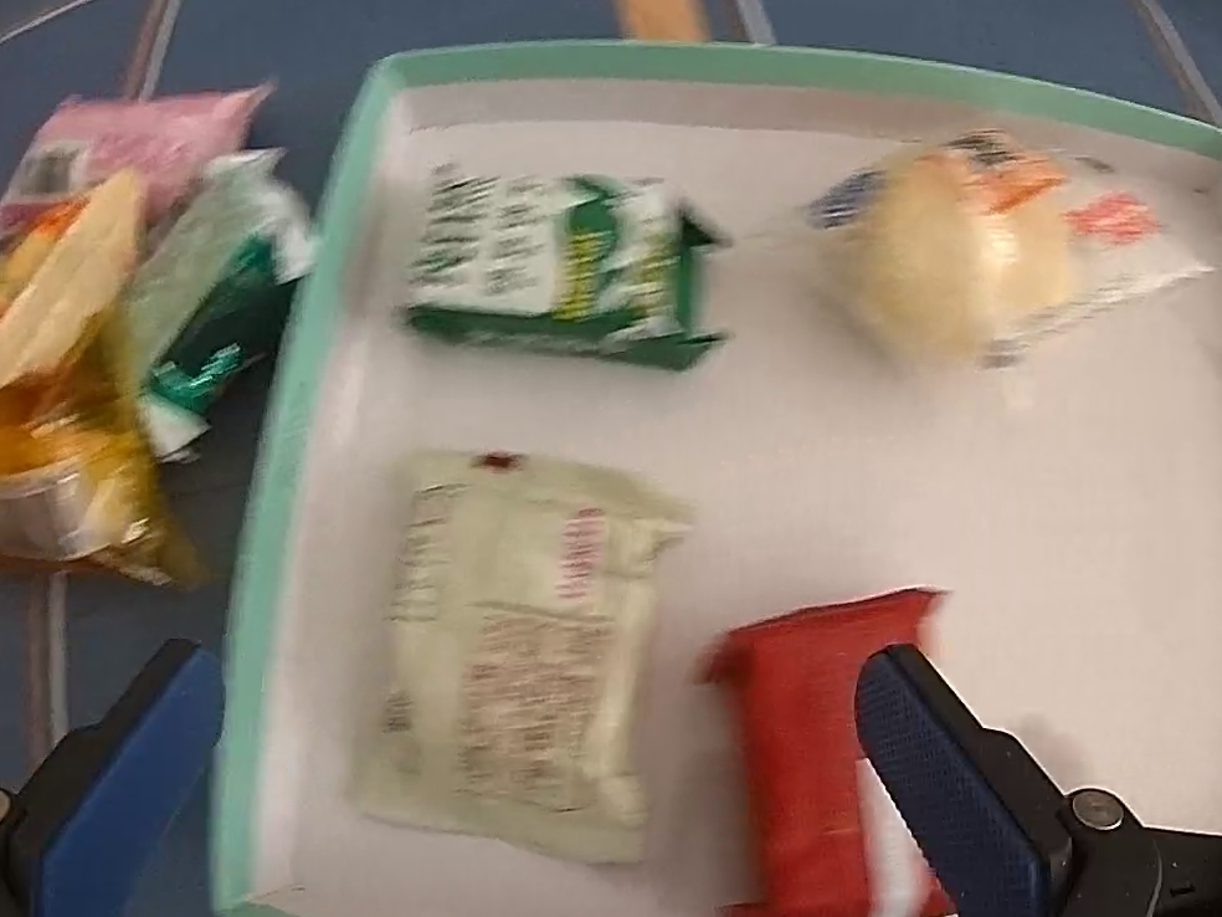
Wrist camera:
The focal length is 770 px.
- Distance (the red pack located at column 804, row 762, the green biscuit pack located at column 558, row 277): 11.6 cm.
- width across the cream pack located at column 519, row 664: 5.4 cm.
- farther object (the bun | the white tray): The white tray.
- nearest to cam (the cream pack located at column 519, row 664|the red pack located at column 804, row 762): The red pack.
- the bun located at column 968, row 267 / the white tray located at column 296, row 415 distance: 15.5 cm.
